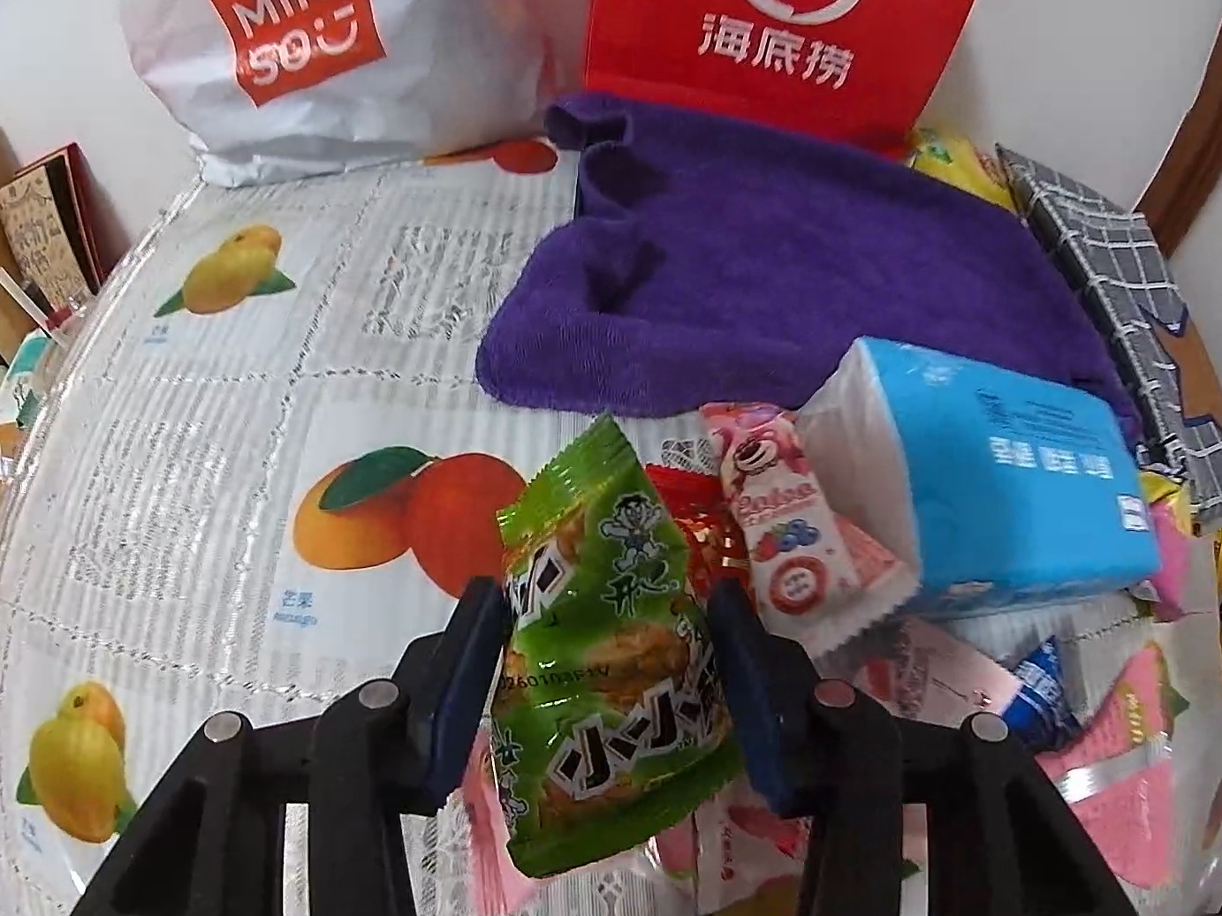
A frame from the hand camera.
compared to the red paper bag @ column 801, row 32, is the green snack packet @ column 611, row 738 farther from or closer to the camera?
Closer.
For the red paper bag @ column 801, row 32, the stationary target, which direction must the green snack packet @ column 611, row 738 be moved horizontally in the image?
Right.
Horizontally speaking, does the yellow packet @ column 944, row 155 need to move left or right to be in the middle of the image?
Left.
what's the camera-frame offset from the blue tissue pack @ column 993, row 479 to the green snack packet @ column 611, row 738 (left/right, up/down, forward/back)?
Left: 11.6cm, down: 4.6cm, back: 4.0cm.
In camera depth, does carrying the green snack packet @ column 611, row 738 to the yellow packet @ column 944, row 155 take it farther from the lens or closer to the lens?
Farther.
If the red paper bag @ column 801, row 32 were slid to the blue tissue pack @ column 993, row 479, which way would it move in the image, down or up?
Down.
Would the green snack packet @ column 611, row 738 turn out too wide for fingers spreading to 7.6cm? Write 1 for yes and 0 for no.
0
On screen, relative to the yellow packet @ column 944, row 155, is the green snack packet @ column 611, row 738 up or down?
Down.
